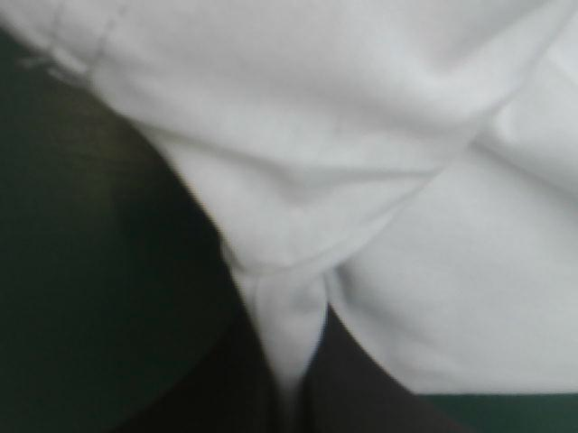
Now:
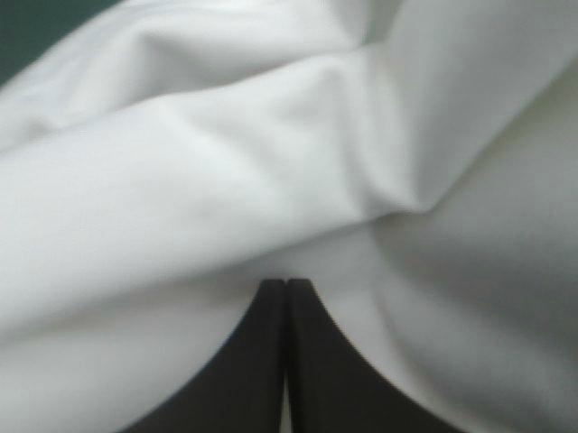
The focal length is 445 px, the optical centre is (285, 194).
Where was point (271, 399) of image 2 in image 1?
on the gripper
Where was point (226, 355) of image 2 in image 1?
on the gripper
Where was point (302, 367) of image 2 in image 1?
on the gripper
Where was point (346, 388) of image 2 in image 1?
on the gripper
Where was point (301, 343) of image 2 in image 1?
on the gripper
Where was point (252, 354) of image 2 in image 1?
on the gripper
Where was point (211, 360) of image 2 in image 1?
on the gripper
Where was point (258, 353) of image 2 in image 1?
on the gripper
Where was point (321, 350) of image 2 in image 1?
on the gripper
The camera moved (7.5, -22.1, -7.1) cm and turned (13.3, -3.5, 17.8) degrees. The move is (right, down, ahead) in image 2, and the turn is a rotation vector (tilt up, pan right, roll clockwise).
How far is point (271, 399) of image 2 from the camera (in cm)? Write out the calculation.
Same point in image 1: it moves with the camera, so can't triangulate
Depth by eye: about 6.8 cm
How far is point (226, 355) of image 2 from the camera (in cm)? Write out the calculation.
Same point in image 1: it moves with the camera, so can't triangulate
Depth by eye: about 8.0 cm
